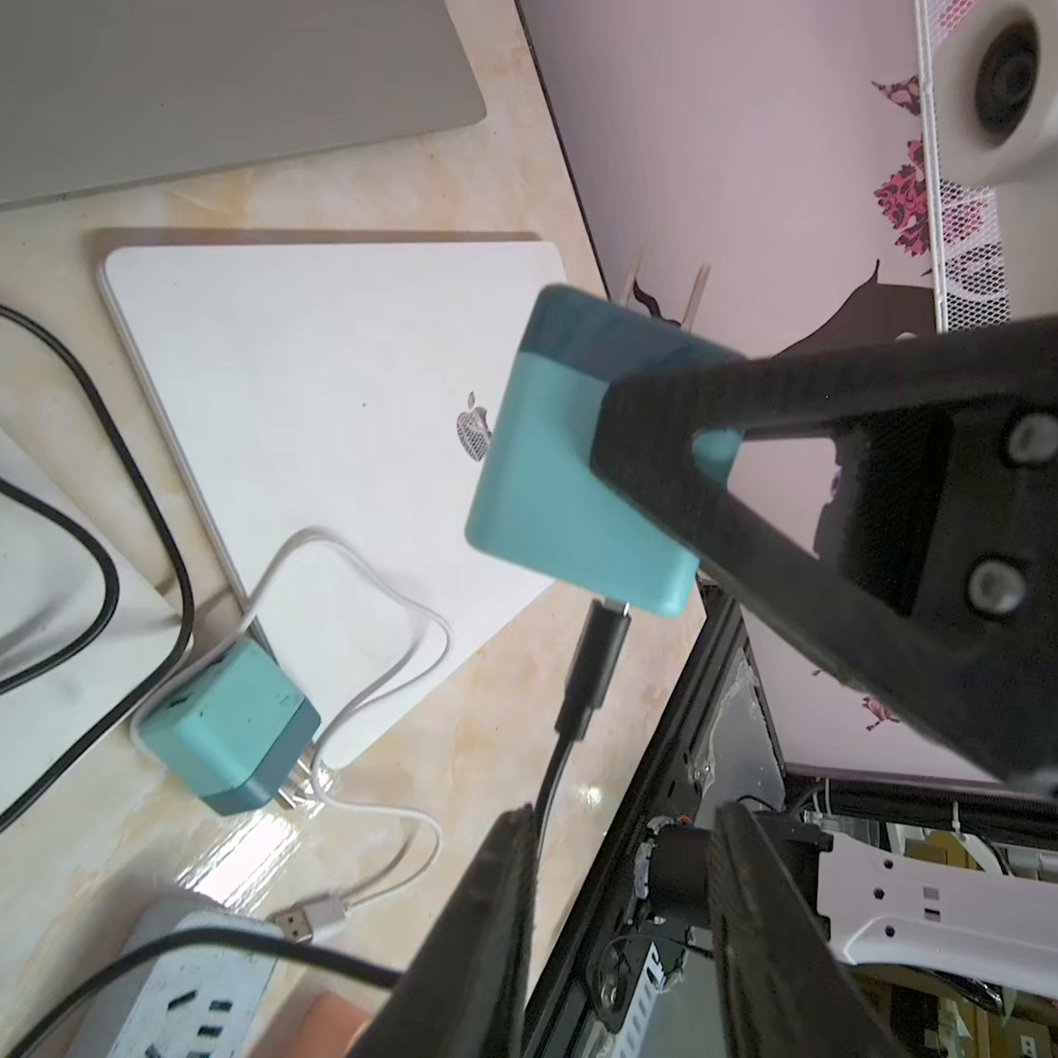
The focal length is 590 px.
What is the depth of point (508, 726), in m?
0.379
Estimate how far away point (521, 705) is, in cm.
39.4
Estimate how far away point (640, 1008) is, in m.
0.466
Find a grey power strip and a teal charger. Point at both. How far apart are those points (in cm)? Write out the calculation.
Grey power strip: at (183, 1008), depth ≈ 19.4 cm
Teal charger: at (231, 733), depth ≈ 21.1 cm
Gap across the image ≈ 7.9 cm
Depth gap = 21.1 - 19.4 = 1.7 cm
Distance = √(gap across the image² + depth gap²) = √(7.9² + 1.7²) = 8.1 cm
